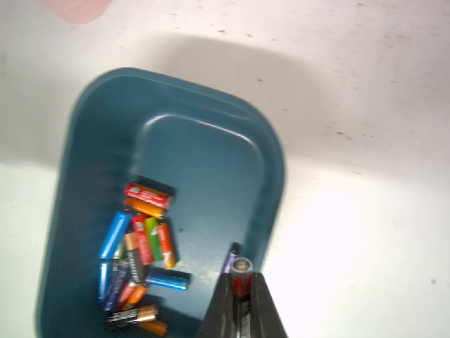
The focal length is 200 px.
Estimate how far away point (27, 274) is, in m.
0.243
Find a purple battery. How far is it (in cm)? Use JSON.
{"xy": [234, 248], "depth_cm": 19.5}
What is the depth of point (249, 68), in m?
0.185
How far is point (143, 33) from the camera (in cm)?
20.0
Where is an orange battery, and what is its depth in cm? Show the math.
Location: (142, 206)
Opposite edges: (124, 200), (164, 214)
Span in the image = sqrt((164 - 124)**2 + (214 - 200)**2) = 42 px
Actual span ~ 4.6 cm
Depth = focal length * actual span / span in the image = 200 * 4.6 / 42 = 21.9 cm
